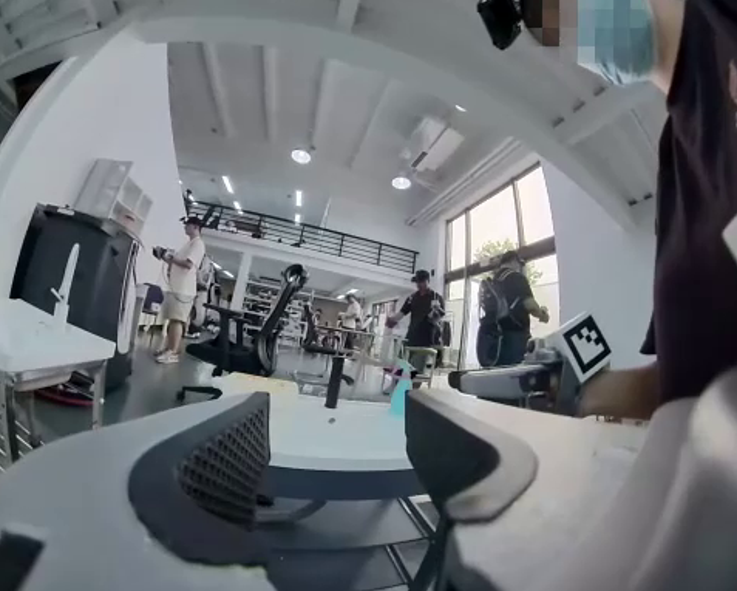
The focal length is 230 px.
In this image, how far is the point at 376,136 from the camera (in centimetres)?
581.1

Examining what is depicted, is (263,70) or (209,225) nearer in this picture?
(263,70)

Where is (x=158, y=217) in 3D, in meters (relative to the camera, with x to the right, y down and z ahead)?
(-3.191, -1.168, 2.633)

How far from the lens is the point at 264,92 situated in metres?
4.549

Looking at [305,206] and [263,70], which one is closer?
[263,70]

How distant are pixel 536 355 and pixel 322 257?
6.938m

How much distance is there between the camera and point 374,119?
5241 millimetres

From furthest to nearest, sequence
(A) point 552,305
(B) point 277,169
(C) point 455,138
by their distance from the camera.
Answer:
(B) point 277,169, (C) point 455,138, (A) point 552,305

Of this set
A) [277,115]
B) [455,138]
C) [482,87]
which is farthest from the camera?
[277,115]

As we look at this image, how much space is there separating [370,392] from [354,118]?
21.403 feet

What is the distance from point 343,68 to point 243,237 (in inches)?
206.21

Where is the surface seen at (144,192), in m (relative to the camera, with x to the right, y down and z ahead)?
(-2.938, -1.339, 2.106)

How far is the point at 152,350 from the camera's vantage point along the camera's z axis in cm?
225.8

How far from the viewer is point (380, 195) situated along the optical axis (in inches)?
304.57

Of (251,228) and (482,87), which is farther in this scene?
(251,228)

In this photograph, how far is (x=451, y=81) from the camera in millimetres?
1192

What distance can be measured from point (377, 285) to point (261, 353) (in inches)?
252.42

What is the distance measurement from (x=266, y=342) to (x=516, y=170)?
19.532ft

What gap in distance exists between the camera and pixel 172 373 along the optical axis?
1767mm

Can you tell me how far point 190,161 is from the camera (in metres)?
5.536

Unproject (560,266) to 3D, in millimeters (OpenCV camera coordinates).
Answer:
(3128, -415, 3290)

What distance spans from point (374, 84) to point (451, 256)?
498.3cm

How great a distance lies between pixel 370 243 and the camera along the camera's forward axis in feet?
24.700
